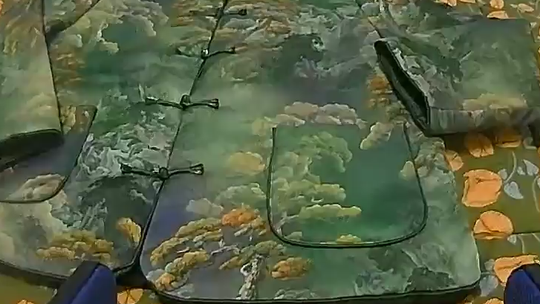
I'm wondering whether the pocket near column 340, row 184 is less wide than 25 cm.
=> yes
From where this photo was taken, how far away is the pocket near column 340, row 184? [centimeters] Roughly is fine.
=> About 44 cm.
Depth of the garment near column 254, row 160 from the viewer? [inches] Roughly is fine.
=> It's roughly 18 in from the lens.
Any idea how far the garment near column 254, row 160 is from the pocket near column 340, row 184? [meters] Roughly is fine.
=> Just about 0.09 m.
